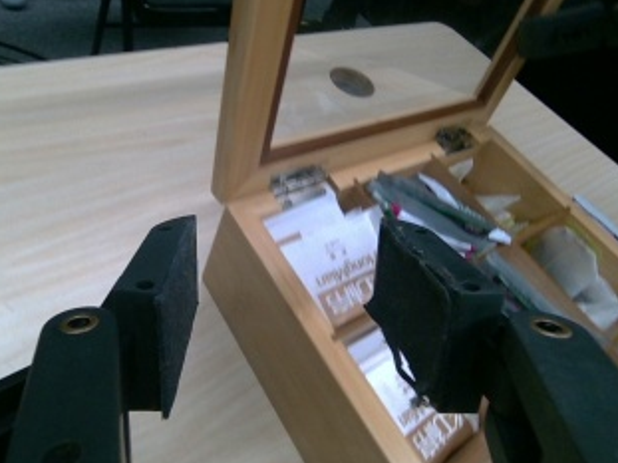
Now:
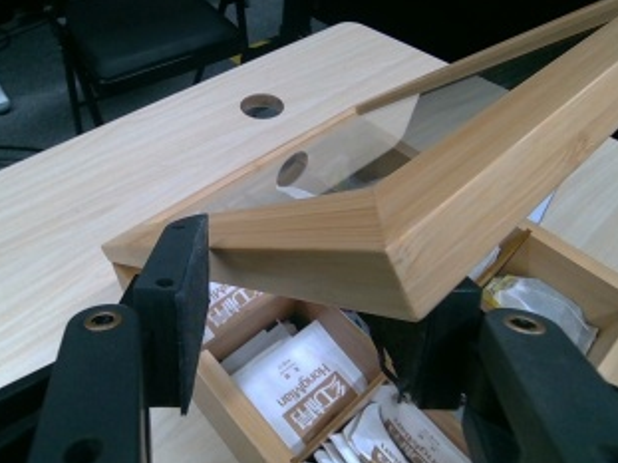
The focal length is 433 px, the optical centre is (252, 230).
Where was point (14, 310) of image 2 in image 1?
[59, 228]
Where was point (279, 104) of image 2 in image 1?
[367, 85]
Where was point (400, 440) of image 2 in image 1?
out of view
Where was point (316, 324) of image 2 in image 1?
hidden
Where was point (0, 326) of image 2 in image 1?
[40, 243]
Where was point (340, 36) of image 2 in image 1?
[429, 37]
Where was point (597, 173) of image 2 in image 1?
out of view
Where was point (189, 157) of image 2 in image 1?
hidden
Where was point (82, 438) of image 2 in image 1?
on the gripper
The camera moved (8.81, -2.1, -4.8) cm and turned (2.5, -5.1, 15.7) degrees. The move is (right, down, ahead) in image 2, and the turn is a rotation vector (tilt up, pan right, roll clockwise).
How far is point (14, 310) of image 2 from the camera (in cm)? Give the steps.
Match in image 1: (59, 228)
Lens distortion: small
Without the rotation = (59, 228) rotated by (-2.5, 5.1, -15.7) degrees = (111, 292)
Parallax in x = 111 − 14 = 97 px
Pixels from centre = 111 − 252 = -141 px
Depth = (focal length × move right − pixels from centre × move ahead) / parallax = (433 × 8.81 − (-141) × (-4.8)) / 97 = (3814.73 − 676.8) / 97 = 3137.93 / 97 = 32.3 cm
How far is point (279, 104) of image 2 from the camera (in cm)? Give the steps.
Match in image 1: (367, 85)
Lens distortion: small
Without the rotation = (367, 85) rotated by (-2.5, 5.1, -15.7) degrees = (365, 71)
Parallax in x = 365 − 279 = 86 px
Pixels from centre = 365 − 252 = 113 px
Depth = (focal length × move right − pixels from centre × move ahead) / parallax = (433 × 8.81 − 113 × (-4.8)) / 86 = (3814.73 − (-542.4)) / 86 = 4357.13 / 86 = 50.7 cm
